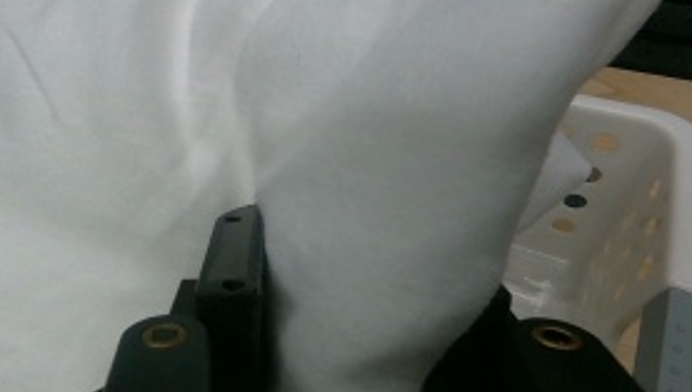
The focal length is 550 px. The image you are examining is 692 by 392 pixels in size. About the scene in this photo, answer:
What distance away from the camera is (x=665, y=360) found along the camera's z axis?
14.5cm

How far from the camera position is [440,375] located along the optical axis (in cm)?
8.1

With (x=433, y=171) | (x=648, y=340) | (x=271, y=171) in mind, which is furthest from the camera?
(x=648, y=340)

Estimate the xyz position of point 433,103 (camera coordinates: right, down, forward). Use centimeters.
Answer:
(1.0, -1.1, 6.7)

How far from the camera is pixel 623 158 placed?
20.8 centimetres

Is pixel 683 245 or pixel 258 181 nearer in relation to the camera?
pixel 258 181

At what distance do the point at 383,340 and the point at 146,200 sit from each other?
61 mm

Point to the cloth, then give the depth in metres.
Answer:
(346, 340), 0.073 metres

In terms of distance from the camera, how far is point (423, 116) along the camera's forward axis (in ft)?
0.222

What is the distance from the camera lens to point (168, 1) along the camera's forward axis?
0.110 metres

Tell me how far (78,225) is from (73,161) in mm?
14

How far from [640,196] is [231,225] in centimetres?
16.7

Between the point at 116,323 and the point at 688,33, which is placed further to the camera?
the point at 688,33

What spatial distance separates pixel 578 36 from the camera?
0.062m

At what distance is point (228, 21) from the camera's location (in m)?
0.105

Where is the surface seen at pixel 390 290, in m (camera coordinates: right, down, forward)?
(0.006, 0.012, 0.071)

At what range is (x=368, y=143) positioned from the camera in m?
0.073
